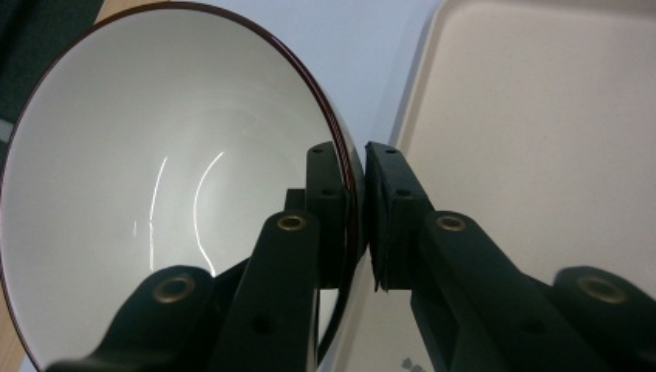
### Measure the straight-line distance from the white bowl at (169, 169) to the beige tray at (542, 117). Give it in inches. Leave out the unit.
8.8

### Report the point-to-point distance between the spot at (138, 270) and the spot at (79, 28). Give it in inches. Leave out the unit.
56.4

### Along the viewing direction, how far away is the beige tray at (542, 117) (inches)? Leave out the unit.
8.4

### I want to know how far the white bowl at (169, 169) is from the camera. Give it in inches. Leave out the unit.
6.6

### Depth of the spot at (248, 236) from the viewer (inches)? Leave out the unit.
6.4

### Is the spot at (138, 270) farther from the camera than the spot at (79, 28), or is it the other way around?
spot at (79, 28)

